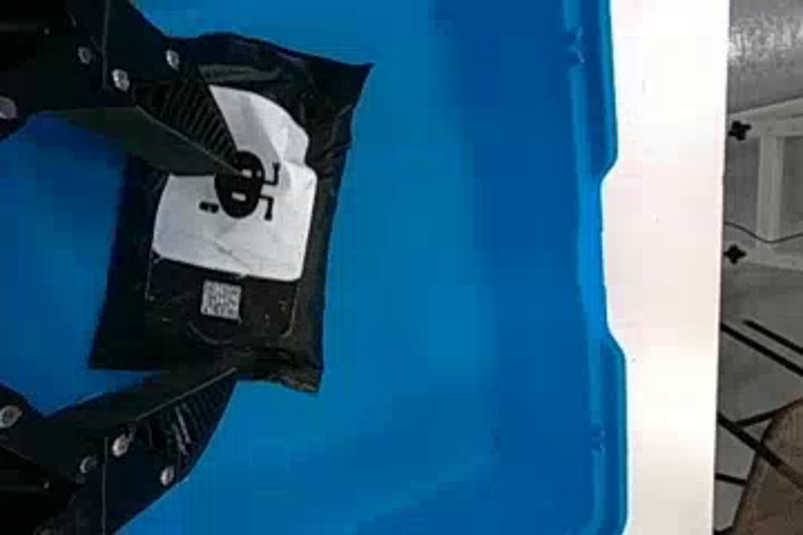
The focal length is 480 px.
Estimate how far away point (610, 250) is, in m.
0.31
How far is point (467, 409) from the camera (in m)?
0.29
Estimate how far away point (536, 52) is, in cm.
19.6
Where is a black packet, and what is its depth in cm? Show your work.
Pixel: (208, 297)
Edges: (120, 194), (332, 227)
Apparent size = √((332 - 120)² + (227 - 194)²) = 215 px
Actual size ≈ 8.1 cm
Distance from the camera = focal length × actual size / apparent size = 480 × 8.1 / 215 = 18.1 cm
